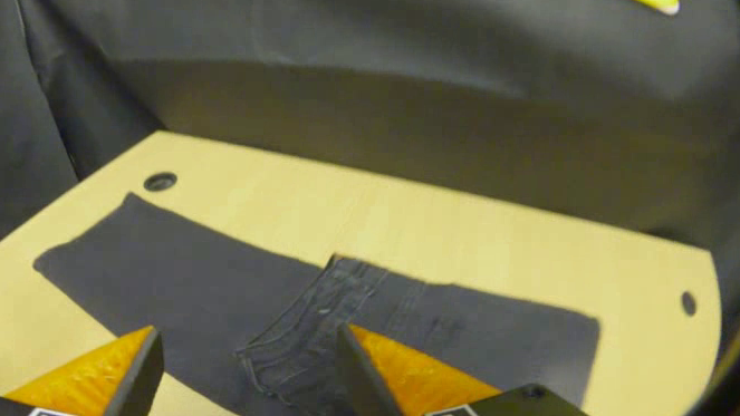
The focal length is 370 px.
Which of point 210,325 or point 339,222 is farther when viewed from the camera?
point 339,222

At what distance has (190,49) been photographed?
46.6 cm

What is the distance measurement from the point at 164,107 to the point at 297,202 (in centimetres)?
36.2

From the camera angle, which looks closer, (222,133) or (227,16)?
(227,16)

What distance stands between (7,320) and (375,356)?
39.6 cm

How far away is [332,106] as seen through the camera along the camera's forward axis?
50.0cm

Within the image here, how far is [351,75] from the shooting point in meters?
0.455

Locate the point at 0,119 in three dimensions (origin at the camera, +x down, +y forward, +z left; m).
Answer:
(-0.211, 0.424, 0.749)

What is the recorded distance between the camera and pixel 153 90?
547 mm

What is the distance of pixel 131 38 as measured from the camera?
1.512ft

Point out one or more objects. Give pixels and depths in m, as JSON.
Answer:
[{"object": "jeans", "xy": [201, 281], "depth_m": 0.327}]

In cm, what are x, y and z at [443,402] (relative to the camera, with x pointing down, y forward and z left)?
(6.7, 9.6, -2.9)

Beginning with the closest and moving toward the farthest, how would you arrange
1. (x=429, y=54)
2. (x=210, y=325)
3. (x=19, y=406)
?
(x=19, y=406) < (x=210, y=325) < (x=429, y=54)

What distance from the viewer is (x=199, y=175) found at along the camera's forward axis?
509 millimetres

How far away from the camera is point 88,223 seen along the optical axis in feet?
1.210

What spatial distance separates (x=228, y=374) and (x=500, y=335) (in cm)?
23.6

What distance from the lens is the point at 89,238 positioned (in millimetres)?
343

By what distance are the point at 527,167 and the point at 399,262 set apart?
25.1 cm
